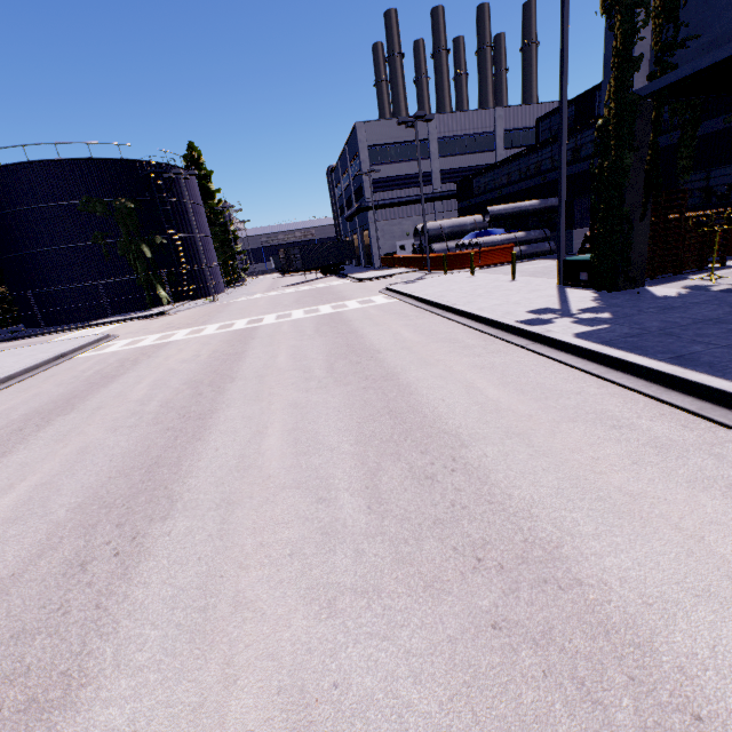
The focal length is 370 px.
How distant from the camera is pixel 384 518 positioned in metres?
3.75

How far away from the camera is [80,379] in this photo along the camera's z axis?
1168 cm

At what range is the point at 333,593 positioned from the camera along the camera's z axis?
3.02 metres

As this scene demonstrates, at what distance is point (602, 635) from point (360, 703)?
1.63 m

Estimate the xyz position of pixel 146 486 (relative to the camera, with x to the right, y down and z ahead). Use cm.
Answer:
(-299, 165, 500)

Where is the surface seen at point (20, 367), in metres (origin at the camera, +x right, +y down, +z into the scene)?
(-12.86, 0.06, 13.60)

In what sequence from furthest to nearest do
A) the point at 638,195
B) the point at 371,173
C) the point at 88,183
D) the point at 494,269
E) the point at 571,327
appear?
the point at 371,173 > the point at 88,183 > the point at 494,269 > the point at 638,195 > the point at 571,327

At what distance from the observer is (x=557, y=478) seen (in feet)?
12.9

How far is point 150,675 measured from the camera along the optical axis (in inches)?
103

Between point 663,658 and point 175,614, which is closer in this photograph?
point 663,658

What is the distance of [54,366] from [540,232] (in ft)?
96.9

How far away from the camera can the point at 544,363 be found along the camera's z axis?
7168 millimetres

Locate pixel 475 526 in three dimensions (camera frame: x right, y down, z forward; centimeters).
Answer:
(104, 153, 347)

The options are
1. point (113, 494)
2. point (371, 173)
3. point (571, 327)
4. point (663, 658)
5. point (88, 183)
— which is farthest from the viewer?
point (371, 173)

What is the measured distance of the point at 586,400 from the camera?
548cm

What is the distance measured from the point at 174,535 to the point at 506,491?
11.8 ft

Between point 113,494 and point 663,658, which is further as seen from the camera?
point 113,494

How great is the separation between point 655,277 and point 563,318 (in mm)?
6392

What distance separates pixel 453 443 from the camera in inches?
193

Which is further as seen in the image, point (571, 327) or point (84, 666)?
point (571, 327)

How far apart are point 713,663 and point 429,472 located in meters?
2.60

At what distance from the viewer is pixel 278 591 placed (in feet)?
10.2

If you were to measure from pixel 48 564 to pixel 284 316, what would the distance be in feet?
49.4
